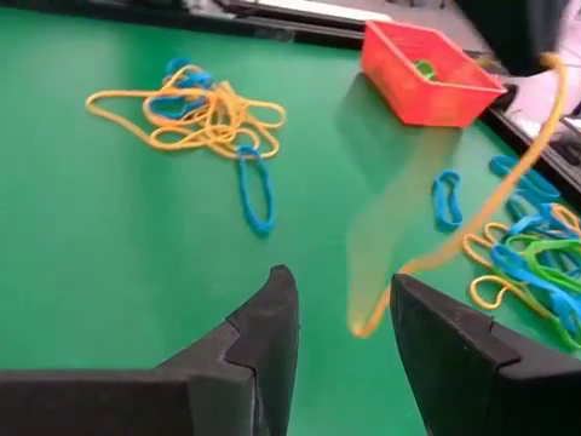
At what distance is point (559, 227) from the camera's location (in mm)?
329

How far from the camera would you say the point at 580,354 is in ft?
0.82

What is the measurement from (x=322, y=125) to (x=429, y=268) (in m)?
0.17

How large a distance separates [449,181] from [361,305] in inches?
7.25

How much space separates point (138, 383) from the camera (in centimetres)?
3.5

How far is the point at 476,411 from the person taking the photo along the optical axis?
63 mm

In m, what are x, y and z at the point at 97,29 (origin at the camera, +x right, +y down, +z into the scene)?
(-0.191, -0.186, 0.398)

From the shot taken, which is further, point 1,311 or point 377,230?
point 377,230

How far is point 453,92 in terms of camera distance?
387mm

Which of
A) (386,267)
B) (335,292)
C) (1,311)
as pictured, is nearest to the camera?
(1,311)

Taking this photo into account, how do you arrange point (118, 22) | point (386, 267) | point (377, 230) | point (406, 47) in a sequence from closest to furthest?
point (386, 267), point (377, 230), point (118, 22), point (406, 47)

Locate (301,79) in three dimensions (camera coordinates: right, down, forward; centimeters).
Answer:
(1.3, -15.3, 43.3)

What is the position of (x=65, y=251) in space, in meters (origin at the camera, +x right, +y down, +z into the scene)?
(-0.121, 0.018, 0.219)

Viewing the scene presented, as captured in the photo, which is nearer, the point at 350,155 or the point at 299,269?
the point at 299,269

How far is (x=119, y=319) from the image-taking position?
0.652 feet

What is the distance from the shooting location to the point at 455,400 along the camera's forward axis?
69mm

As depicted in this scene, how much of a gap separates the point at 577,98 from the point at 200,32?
12.328 ft

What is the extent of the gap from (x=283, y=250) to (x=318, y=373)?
8.2cm

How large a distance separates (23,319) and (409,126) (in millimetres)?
373

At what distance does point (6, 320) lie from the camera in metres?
0.19

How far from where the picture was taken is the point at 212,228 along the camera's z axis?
254mm

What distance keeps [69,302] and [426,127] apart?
374 mm

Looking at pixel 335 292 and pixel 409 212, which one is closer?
pixel 335 292
